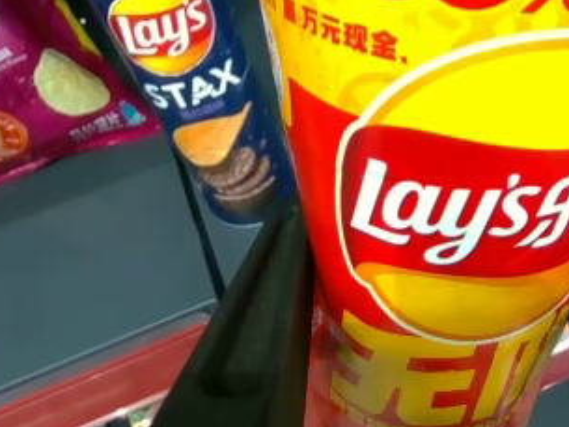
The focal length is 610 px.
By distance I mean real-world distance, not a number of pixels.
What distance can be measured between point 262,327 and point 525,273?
3.7cm

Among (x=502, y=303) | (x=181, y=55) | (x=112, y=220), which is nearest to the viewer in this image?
(x=502, y=303)

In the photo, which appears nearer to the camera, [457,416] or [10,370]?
[457,416]

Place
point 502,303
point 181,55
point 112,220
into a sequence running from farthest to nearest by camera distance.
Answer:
point 112,220
point 181,55
point 502,303

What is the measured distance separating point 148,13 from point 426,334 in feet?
0.808

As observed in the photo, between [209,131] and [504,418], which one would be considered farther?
[209,131]

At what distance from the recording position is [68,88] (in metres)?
0.456

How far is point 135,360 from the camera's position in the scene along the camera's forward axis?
37.7 cm

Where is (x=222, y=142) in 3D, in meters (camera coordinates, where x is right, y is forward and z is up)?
(-0.032, 0.358, 0.040)

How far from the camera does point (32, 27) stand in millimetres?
446

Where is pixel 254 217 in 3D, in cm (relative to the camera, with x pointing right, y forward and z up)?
(-1.6, 40.1, -0.2)

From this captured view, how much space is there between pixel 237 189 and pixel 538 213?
0.321 meters

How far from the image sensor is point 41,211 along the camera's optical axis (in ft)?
1.522

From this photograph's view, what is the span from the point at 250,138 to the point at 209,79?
51mm

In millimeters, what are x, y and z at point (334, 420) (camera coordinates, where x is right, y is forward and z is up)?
(10, 113, -39)

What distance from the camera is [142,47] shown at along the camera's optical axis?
1.001 feet

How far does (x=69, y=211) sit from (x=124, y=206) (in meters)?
0.040

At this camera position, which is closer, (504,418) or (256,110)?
(504,418)

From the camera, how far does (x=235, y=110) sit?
0.346 metres

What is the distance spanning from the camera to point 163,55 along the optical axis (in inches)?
12.10

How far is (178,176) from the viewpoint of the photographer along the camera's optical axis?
45.5 cm

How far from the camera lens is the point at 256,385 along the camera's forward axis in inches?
3.06

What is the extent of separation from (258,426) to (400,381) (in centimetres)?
3.2
